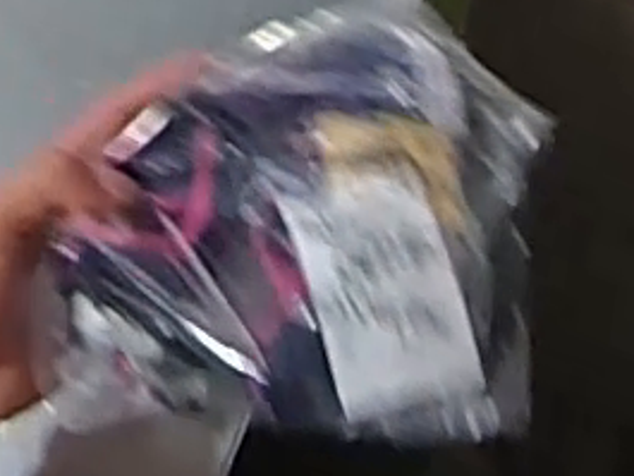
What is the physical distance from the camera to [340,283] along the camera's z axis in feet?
1.46

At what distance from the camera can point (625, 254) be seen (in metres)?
1.47

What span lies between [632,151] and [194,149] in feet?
3.64

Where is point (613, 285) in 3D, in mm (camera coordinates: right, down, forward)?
(332, 53, 1476)

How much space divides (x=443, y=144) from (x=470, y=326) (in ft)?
0.23

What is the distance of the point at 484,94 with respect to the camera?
0.50 m

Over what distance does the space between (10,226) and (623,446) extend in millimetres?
990

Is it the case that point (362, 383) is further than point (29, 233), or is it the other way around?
point (29, 233)

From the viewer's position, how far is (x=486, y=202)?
47.3cm

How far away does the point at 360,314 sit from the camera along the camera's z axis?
1.451 ft

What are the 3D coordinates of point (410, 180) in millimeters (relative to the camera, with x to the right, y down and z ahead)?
(33, -20, 467)

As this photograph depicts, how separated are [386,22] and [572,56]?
110.5cm

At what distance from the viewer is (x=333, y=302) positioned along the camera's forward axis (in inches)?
17.41

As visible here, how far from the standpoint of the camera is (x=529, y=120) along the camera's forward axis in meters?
0.49

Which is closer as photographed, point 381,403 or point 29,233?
point 381,403

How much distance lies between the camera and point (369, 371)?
0.44 meters

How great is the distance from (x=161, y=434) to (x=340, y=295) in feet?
1.04

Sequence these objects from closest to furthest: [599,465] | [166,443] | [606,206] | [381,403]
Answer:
[381,403], [166,443], [599,465], [606,206]

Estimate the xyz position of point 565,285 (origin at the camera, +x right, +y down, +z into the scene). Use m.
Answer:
(0.289, 0.056, 1.537)

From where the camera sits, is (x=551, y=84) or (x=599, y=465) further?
(x=551, y=84)

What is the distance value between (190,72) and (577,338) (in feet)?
3.44

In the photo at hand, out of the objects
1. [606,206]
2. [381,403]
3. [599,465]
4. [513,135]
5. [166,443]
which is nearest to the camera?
[381,403]

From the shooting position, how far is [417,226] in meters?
0.46
